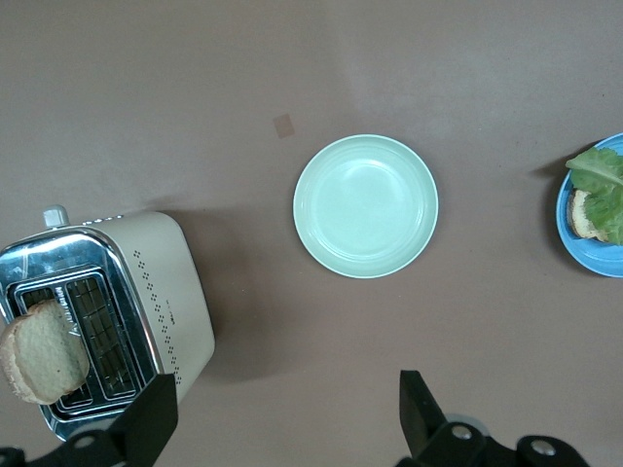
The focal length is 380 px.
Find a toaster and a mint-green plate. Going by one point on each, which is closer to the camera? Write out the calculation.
Toaster: at (165, 301), depth ≈ 45.1 cm
Mint-green plate: at (365, 207), depth ≈ 53.7 cm
Comparison: 45.1 < 53.7
Answer: toaster
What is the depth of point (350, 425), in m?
0.61
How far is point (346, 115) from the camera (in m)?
0.53
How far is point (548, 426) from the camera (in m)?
0.59
